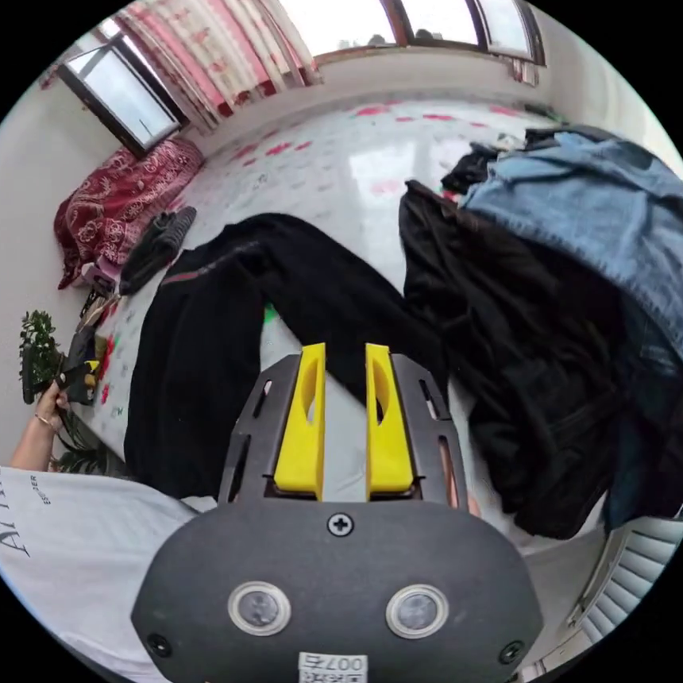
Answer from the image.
Can you tell how far the point at (264, 272) is from the camera?
Answer:
20.8 inches.
The point at (469, 198) — depth?
Answer:
16.0 inches.
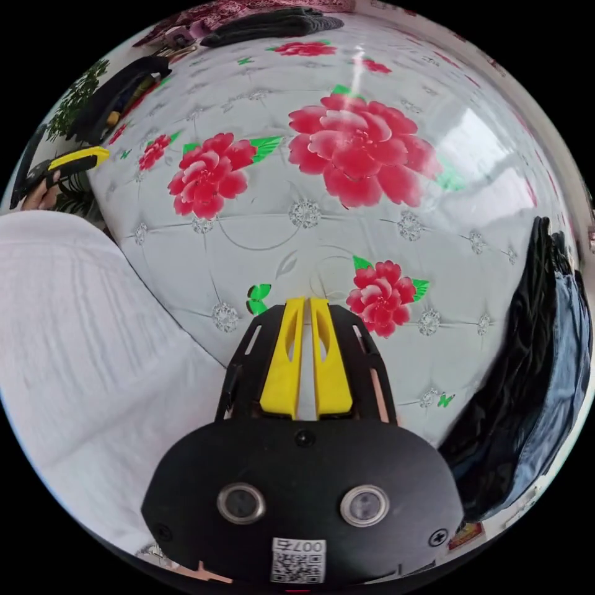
Can you tell how far the point at (280, 220) is from the camera?
Answer:
7.5 inches.
The point at (268, 217) — depth?
Answer:
7.5 inches.
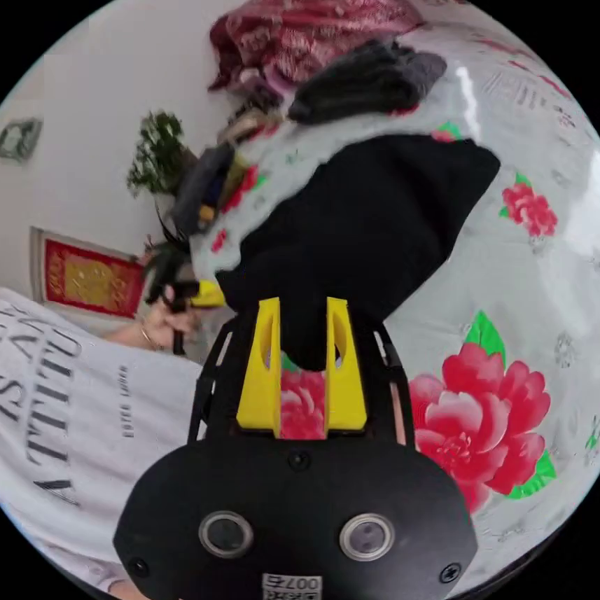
Can you tell how far the point at (121, 300) is from the camera?
Answer:
58.4 inches.
The point at (127, 205) — depth?
Answer:
39.8 inches.
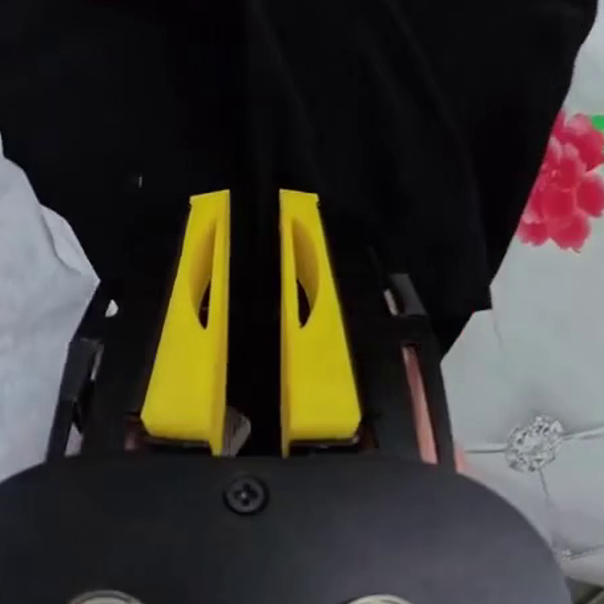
Can you tell how far the point at (538, 186) is from the camera?
Answer:
8.0 inches.
The point at (507, 268) — depth?
Answer:
8.3 inches.
